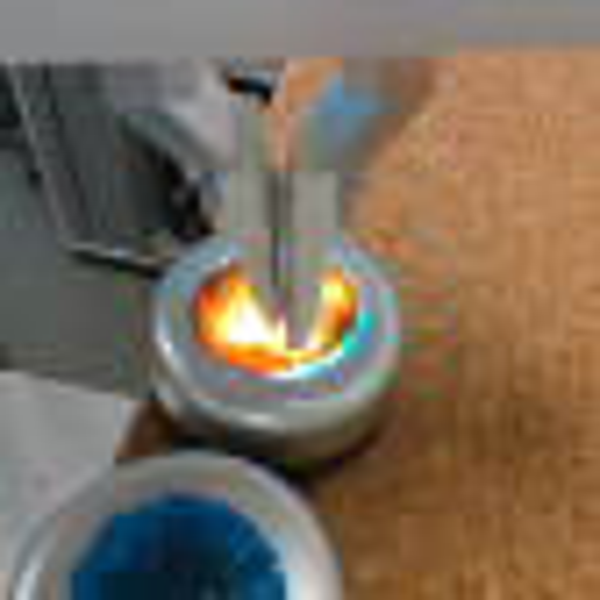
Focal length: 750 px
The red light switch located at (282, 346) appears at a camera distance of 17.3 centimeters.
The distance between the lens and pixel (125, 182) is 132.4 centimeters.
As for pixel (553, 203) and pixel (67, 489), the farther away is pixel (67, 489).
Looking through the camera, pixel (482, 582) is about 17.9 centimeters away.
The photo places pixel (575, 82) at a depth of 28.5 centimeters.
